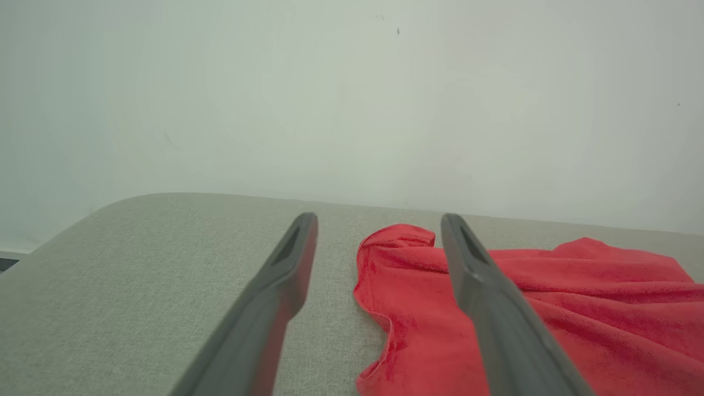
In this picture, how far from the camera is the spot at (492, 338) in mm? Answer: 66 millimetres.
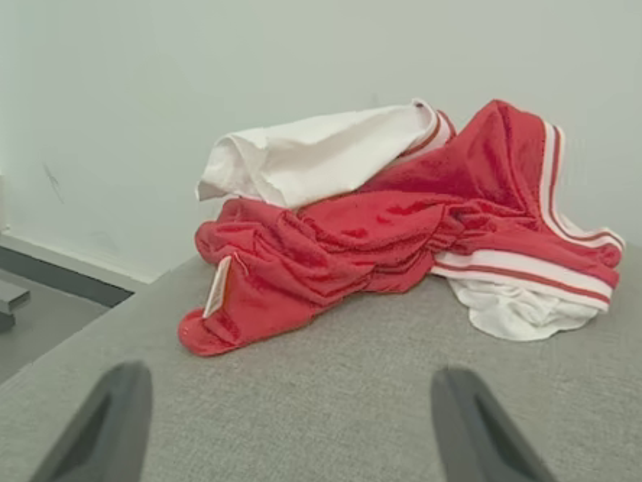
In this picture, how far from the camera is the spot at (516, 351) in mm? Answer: 357 millimetres.
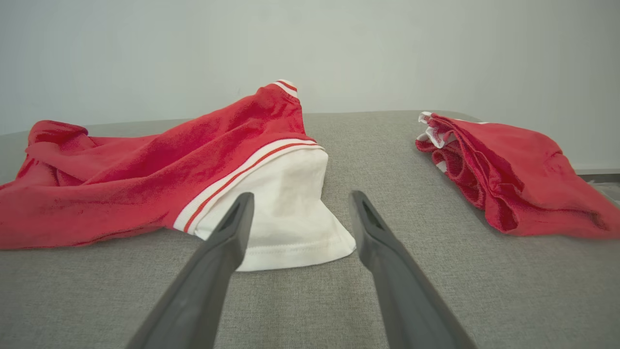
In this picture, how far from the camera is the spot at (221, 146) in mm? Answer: 203 millimetres.
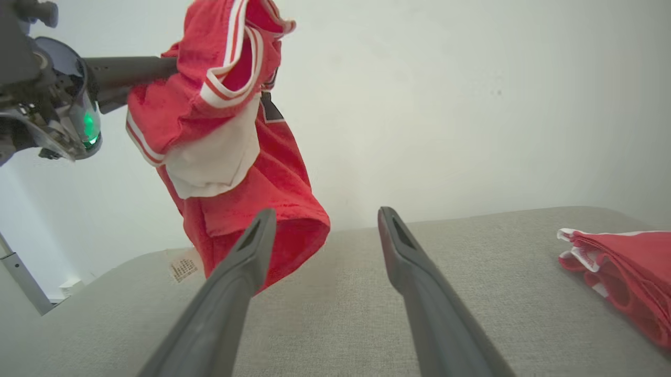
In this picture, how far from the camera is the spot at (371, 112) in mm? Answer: 597 millimetres.
